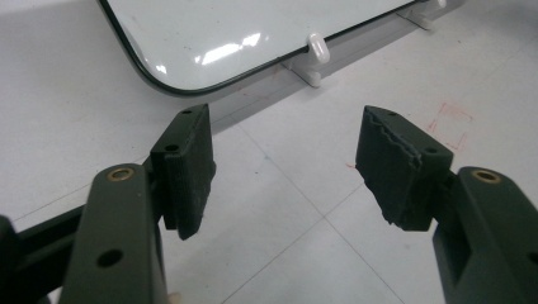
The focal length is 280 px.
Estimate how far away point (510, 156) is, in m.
0.202
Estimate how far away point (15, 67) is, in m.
0.194
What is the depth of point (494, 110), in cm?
23.0
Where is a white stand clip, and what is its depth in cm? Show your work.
Pixel: (305, 63)
Opposite edges: (299, 77), (324, 43)
Apparent span = √((324 - 299)² + (77 - 43)²) = 42 px
Real span ≈ 3.3 cm
Distance = focal length × real span / apparent span = 280 × 3.3 / 42 = 22.0 cm
